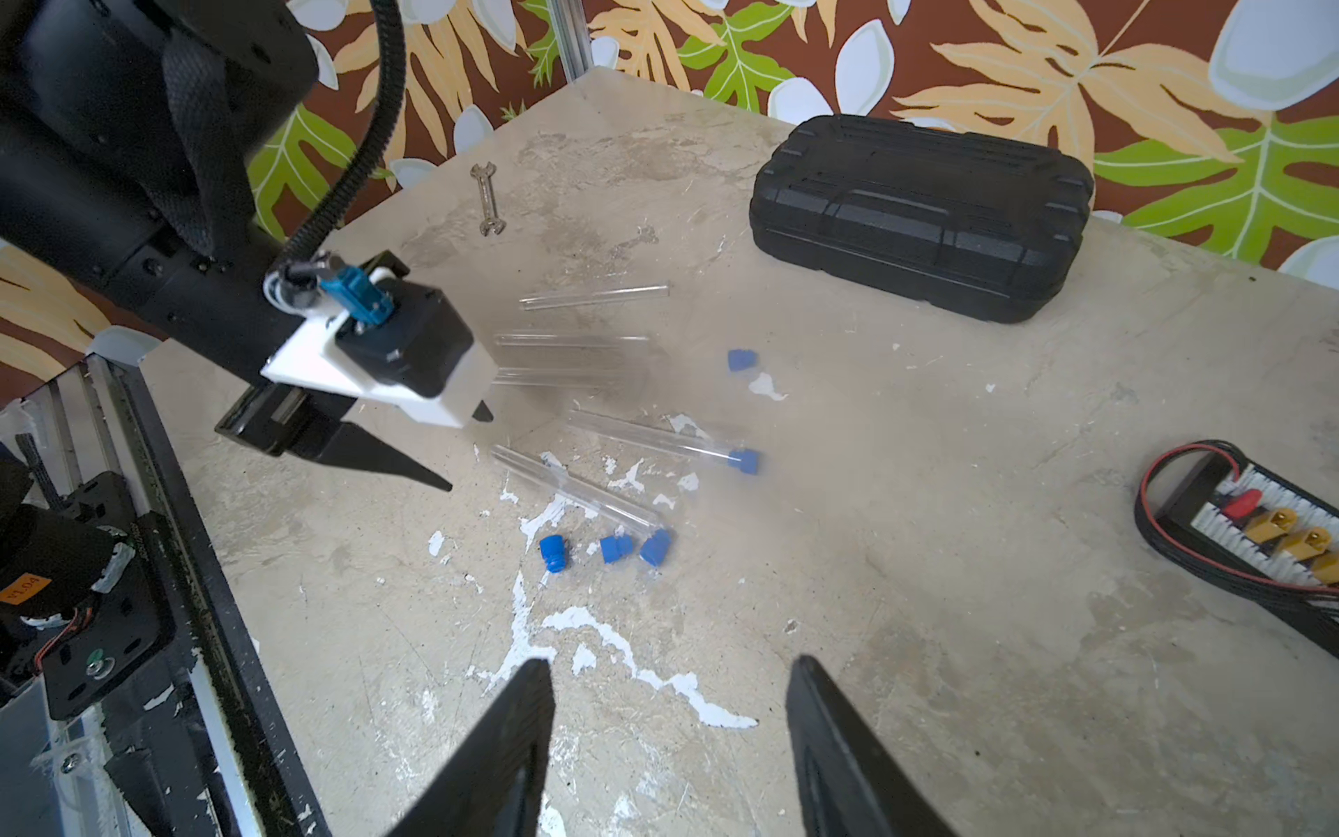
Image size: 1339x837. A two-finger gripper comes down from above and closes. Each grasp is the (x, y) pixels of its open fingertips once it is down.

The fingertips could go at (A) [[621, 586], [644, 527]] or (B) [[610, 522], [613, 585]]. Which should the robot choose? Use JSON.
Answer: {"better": "B", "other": "slips"}

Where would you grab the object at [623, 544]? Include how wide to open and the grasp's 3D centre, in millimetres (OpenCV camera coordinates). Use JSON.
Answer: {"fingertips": [[617, 518], [619, 587]], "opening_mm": 45, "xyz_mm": [-33, 86, 320]}

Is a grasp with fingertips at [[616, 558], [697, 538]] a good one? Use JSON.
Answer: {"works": false, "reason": "blocked"}

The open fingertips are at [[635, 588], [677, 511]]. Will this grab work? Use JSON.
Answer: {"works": true}

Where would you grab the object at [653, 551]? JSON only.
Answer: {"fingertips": [[646, 575], [667, 523]]}

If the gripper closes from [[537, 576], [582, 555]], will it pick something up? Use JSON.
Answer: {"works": true}

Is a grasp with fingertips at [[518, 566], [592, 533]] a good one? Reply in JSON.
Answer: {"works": true}

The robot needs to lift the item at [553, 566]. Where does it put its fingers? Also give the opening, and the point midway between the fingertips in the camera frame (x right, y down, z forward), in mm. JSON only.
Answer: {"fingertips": [[533, 568], [582, 546]], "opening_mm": 36, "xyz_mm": [-75, 90, 324]}

